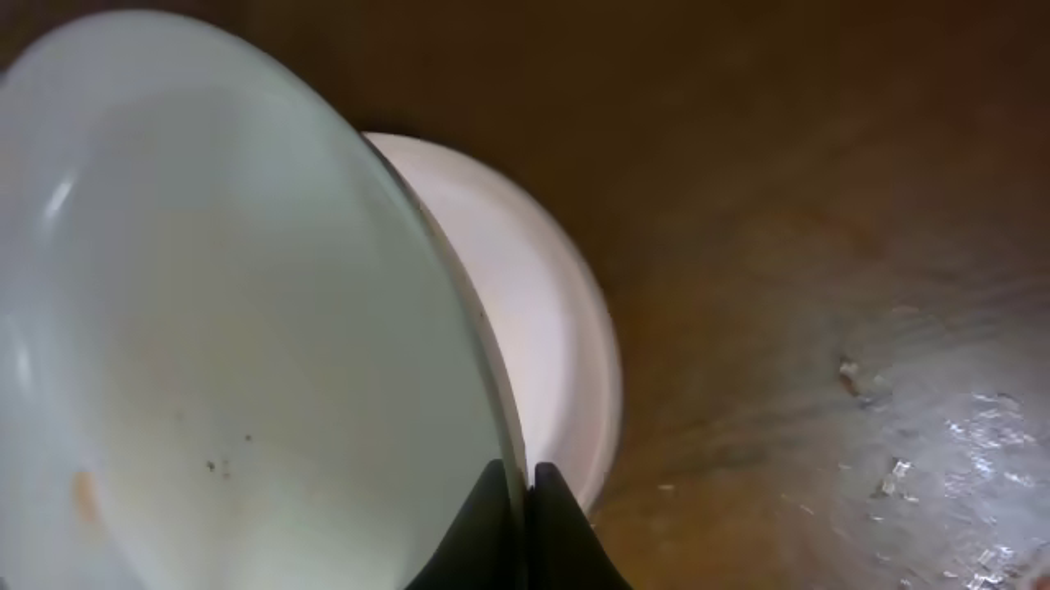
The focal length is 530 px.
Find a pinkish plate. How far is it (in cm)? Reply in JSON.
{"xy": [558, 361], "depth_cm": 20.7}
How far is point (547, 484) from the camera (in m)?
0.082
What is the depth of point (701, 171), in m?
0.193
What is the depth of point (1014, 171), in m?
0.177
